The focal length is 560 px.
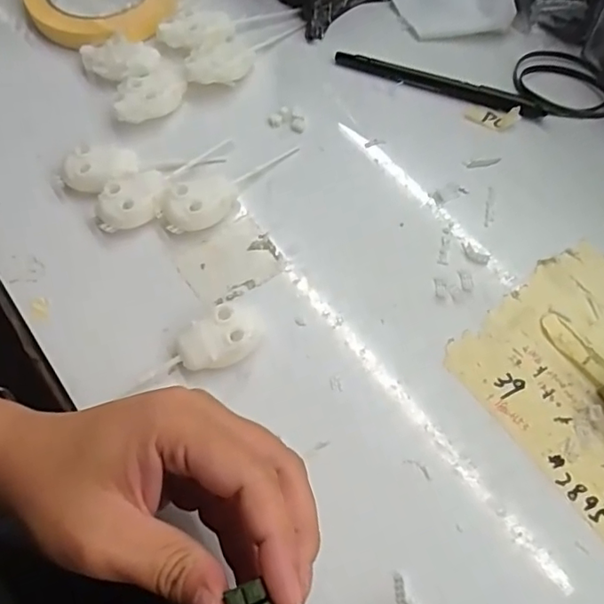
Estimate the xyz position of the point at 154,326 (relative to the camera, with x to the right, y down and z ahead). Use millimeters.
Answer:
(-81, 13, 309)

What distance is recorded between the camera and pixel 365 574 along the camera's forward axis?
0.831 feet

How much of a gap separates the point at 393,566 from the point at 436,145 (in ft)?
0.826

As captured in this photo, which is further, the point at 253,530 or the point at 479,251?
the point at 479,251

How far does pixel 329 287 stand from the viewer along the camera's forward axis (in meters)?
0.321

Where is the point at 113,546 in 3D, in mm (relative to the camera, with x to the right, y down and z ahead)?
(-63, 82, 187)

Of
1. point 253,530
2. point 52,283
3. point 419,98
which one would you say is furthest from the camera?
point 419,98

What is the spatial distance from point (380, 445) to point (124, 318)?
0.508ft

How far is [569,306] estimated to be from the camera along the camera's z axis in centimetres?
31.4

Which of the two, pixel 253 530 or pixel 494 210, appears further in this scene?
pixel 494 210

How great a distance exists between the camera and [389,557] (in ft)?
0.842

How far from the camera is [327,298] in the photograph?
1.038ft

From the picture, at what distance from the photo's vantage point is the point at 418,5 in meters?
0.414

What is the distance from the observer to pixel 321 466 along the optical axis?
275mm

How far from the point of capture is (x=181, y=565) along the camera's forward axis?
18.5cm

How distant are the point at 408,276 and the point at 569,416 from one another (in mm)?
111

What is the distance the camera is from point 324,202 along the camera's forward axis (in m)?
0.344

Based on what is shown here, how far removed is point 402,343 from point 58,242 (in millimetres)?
207

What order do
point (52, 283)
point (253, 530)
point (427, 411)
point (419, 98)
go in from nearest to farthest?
point (253, 530) < point (427, 411) < point (52, 283) < point (419, 98)

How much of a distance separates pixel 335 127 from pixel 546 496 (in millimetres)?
249

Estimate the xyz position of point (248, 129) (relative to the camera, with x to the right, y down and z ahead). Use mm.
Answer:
(-35, -113, 367)

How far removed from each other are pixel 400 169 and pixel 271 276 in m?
0.111
